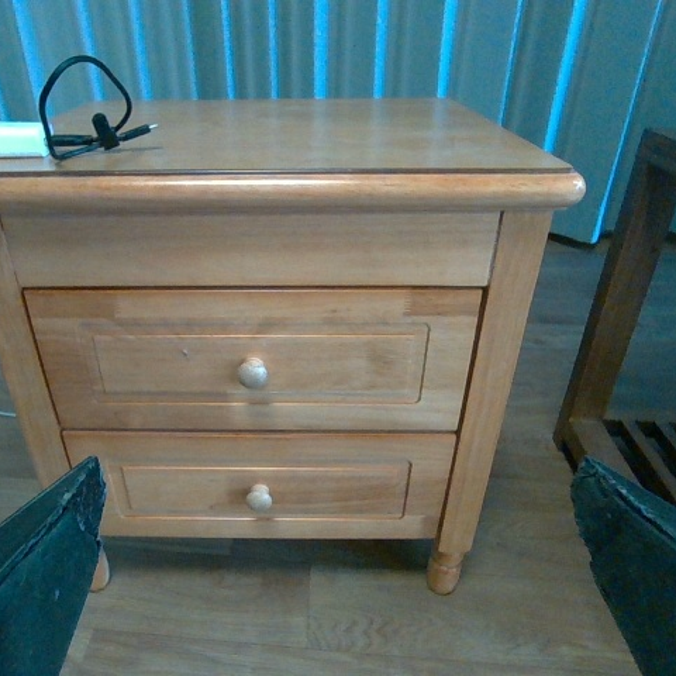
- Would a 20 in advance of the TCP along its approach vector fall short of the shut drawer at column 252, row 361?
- No
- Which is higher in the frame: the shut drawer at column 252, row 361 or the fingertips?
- The shut drawer at column 252, row 361
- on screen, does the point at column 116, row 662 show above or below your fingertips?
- Below
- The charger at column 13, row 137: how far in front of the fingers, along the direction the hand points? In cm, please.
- About 37.0 cm
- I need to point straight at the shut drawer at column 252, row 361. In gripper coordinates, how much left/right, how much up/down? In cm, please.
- Left: 3.3 cm, down: 17.9 cm
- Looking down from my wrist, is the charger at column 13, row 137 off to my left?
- Yes
